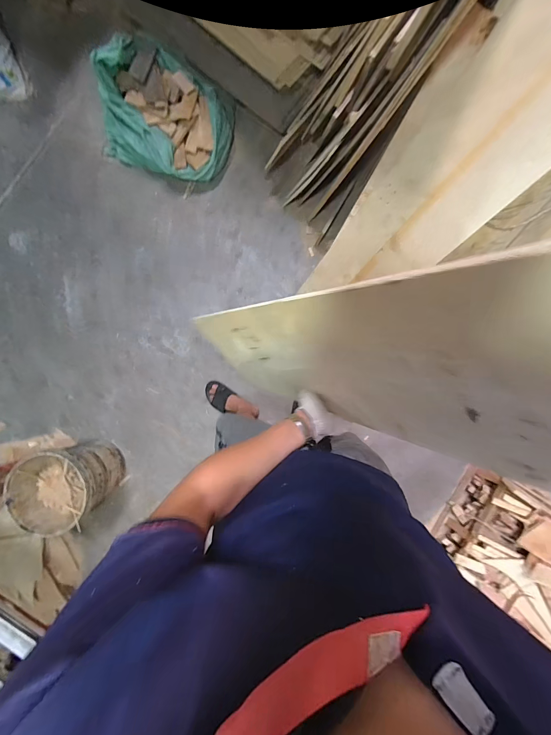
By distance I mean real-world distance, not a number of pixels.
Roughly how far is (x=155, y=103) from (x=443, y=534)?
1997 millimetres

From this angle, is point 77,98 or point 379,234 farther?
point 77,98

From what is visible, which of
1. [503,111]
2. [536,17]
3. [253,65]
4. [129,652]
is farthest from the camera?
[253,65]

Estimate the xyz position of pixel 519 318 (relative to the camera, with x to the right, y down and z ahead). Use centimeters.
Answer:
(16.1, -3.2, 20.6)

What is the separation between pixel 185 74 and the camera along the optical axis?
3.870ft

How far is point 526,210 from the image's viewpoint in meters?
0.843

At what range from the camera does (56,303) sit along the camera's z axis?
134.0 centimetres

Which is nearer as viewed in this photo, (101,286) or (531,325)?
(531,325)

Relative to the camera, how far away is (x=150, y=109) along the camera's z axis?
1.150m

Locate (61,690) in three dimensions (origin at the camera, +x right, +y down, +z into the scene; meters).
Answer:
(-0.116, 0.176, 0.170)

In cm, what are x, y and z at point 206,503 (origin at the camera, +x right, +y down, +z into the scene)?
(-9.0, 17.9, 41.0)

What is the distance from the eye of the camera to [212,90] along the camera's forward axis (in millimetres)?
1231

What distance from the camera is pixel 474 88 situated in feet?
2.385

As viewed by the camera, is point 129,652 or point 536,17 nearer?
point 129,652

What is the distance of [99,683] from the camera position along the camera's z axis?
17.5cm

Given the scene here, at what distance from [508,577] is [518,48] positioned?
146.7cm

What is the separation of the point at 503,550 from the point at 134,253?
1817mm

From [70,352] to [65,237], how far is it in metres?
0.489

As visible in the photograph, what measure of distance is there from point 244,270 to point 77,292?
727 mm

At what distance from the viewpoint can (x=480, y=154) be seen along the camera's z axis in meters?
0.788

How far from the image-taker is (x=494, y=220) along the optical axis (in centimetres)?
85.7

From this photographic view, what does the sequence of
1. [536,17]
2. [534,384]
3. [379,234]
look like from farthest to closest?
[379,234] → [536,17] → [534,384]

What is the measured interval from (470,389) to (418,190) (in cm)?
83.8
